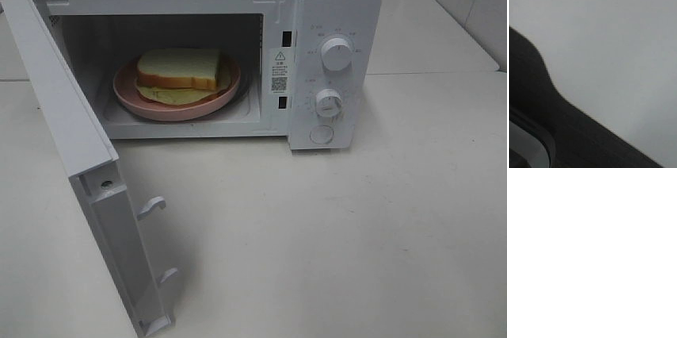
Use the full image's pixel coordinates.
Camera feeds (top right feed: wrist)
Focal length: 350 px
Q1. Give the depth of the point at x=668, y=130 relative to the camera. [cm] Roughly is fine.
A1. roughly 31 centimetres

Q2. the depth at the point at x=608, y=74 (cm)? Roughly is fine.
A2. roughly 31 centimetres

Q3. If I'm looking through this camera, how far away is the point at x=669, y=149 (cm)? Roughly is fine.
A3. roughly 31 centimetres

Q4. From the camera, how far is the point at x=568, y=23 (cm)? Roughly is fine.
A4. roughly 31 centimetres

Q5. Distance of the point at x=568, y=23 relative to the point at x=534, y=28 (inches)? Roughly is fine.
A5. roughly 1 inch

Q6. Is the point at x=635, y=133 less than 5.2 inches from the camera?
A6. no

